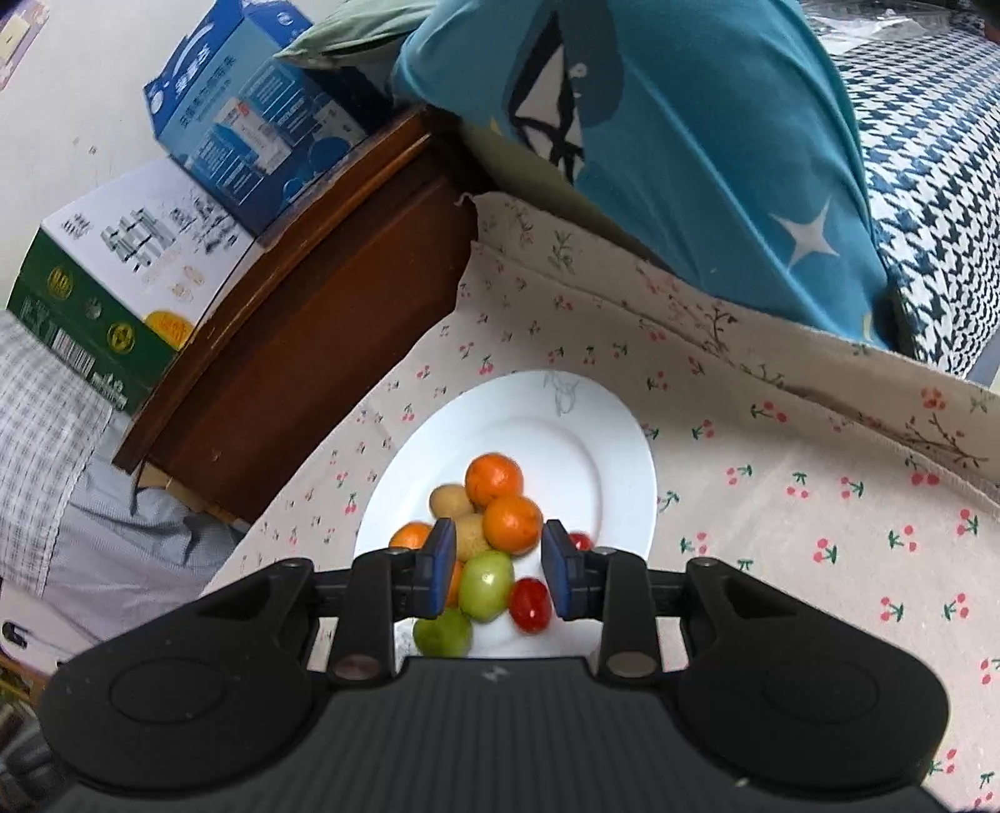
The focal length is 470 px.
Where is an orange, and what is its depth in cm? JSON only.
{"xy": [512, 520], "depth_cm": 22.3}
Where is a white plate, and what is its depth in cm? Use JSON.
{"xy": [578, 444], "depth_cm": 25.3}
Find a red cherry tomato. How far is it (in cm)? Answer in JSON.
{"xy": [529, 605], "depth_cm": 20.0}
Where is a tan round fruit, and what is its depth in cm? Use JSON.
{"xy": [449, 501], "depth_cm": 26.0}
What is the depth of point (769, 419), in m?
0.187
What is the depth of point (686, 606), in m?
0.083
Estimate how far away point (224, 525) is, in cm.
66.6
